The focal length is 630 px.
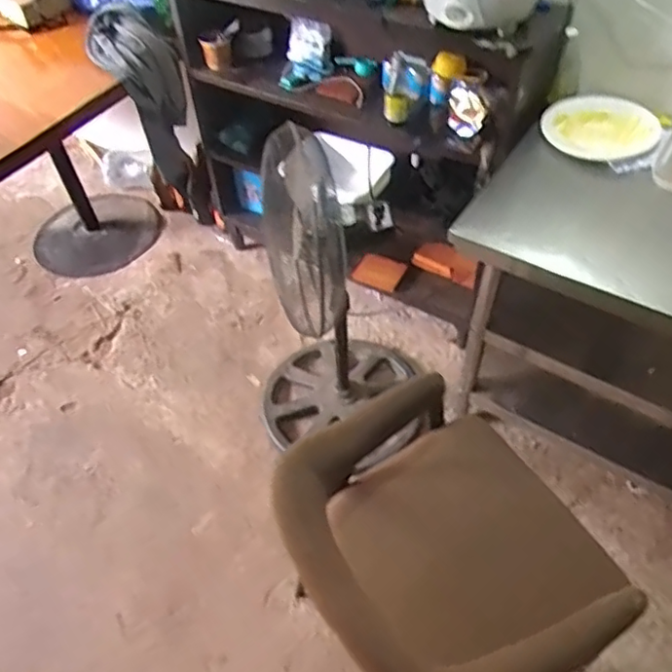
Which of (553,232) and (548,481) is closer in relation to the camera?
(553,232)

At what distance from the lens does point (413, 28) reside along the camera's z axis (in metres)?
1.504

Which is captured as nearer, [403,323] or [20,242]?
[403,323]

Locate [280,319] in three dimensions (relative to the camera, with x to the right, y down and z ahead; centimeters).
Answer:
(-20.7, -5.9, 232.1)

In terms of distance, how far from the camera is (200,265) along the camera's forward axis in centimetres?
256.8

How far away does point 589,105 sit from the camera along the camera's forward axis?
1.508 metres

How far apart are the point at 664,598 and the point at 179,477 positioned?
4.329 ft

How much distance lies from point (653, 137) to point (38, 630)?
1.889m

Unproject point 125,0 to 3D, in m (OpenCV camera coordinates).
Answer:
(-0.690, -1.098, 2.052)

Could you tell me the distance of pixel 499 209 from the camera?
1.399 meters

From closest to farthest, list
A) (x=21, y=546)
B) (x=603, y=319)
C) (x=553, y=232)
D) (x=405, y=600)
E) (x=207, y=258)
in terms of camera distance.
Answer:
1. (x=405, y=600)
2. (x=553, y=232)
3. (x=21, y=546)
4. (x=603, y=319)
5. (x=207, y=258)

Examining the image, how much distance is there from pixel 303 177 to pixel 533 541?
0.915 metres

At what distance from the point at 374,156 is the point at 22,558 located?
1.454 metres

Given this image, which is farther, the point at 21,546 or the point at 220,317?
the point at 220,317

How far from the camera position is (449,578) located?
44.60 inches

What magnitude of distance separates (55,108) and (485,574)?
1597 mm

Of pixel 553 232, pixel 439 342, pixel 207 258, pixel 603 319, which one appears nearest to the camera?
pixel 553 232

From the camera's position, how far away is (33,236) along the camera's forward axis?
98.98 inches

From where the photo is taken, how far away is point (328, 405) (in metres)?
1.938

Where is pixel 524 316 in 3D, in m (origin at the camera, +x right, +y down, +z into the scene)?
(0.576, -0.061, 1.916)

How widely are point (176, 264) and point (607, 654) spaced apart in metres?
1.952

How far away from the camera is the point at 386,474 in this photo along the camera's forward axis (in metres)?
1.263

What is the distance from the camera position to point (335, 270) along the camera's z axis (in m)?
1.413
